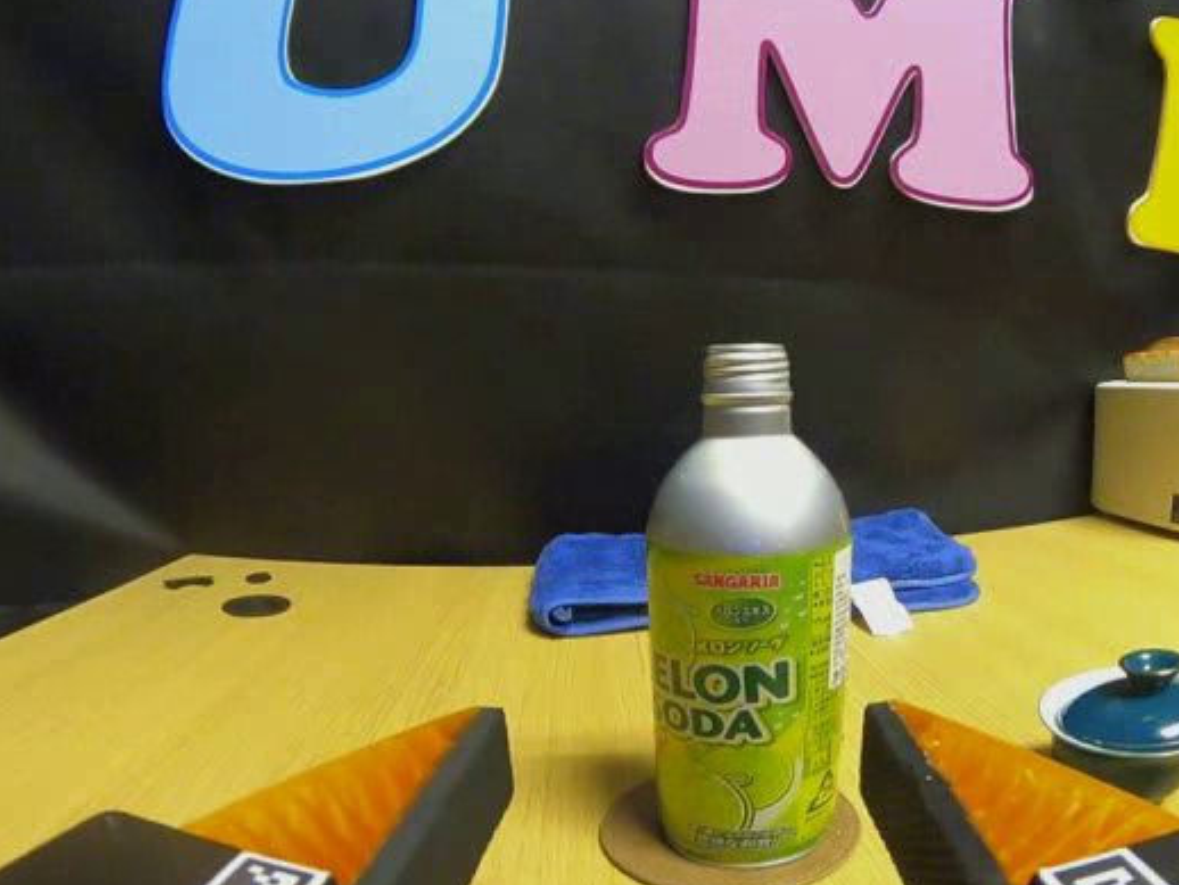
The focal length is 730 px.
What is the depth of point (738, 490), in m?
0.203
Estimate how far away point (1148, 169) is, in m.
0.654
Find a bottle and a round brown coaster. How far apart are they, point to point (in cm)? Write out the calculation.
Bottle: pixel (743, 519), depth ≈ 19.8 cm
Round brown coaster: pixel (631, 838), depth ≈ 21.8 cm
Offset in the image plane ≈ 15.1 cm
Depth offset = 21.8 − 19.8 = 2.0 cm
Distance = √(offset in the image plane² + depth offset²) = √(15.1² + 2.0²) = 15.2 cm
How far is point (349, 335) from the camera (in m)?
0.532
